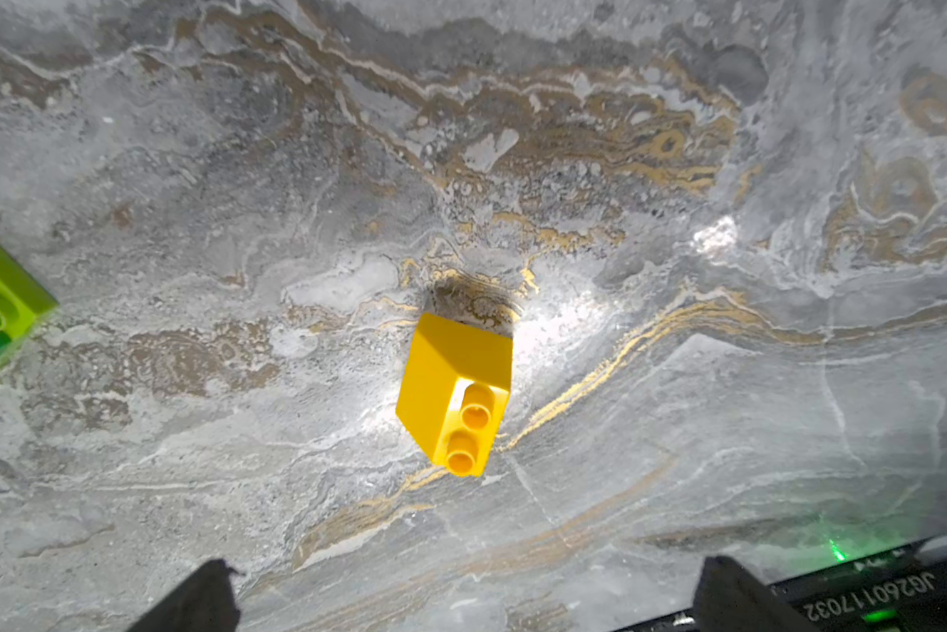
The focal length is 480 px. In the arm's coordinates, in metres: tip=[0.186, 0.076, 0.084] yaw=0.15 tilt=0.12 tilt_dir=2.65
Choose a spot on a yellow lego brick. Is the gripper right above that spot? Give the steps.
Yellow lego brick: at (459, 372)
Where the gripper would land: (493, 435)
Offset right in the picture ≈ -0.010 m
Offset up in the picture ≈ 0.018 m
Picture right, in the arm's axes = (cos(yaw), sin(yaw)) = (cos(0.15), sin(0.15)) = (0.989, 0.149)
Picture up, in the arm's axes = (-sin(yaw), cos(yaw)) = (-0.149, 0.989)
Move = offset right × picture right + offset up × picture up = -0.010 × (0.989, 0.149) + 0.018 × (-0.149, 0.989) = (-0.013, 0.016) m
Target = tip + move = (0.186, 0.076) + (-0.013, 0.016) = (0.173, 0.092) m
Length of the move = √((-0.013)² + 0.016²) = 0.021 m
Lined up (within 0.02 m)? 0.021 ≥ 0.02, so no
